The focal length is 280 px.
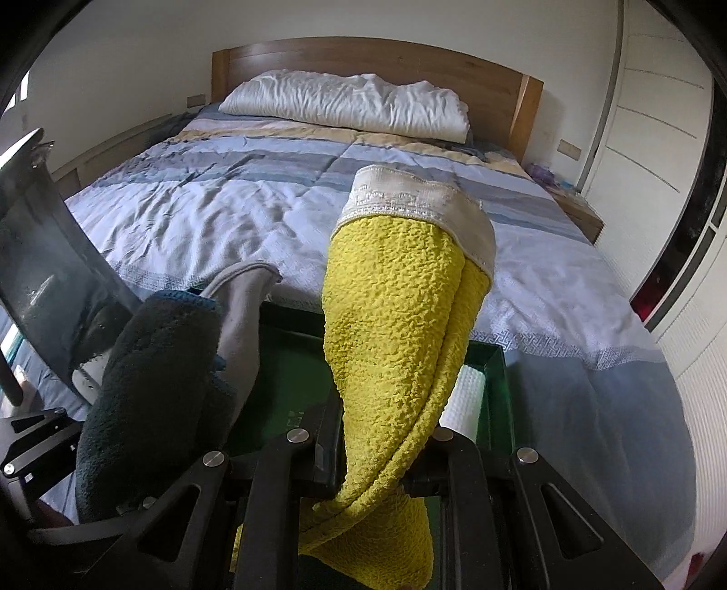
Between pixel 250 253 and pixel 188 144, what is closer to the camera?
pixel 250 253

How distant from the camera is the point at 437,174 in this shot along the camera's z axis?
652 mm

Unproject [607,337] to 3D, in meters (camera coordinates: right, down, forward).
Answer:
(0.329, 0.036, 0.288)

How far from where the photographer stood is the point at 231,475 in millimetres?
63

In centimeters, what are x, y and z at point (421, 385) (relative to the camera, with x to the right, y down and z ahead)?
(1.4, 2.0, 7.3)

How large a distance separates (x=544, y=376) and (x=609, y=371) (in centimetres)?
12.6

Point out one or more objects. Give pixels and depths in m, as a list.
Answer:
- folded yellow towel (395, 317): 0.078 m
- rolled white towel (463, 400): 0.199 m
- grey towel (145, 390): 0.079 m

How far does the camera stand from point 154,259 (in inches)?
12.17

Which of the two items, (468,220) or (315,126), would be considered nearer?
(468,220)

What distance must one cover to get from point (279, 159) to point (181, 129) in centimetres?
122.1

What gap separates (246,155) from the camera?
0.648 metres

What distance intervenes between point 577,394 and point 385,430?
0.269 m

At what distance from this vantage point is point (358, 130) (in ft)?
3.046

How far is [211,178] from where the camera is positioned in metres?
0.513

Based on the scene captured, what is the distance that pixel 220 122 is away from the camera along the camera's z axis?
92.4cm

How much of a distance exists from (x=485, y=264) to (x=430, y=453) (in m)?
0.068

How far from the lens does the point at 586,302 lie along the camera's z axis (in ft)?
1.103

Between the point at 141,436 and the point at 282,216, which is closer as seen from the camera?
the point at 141,436
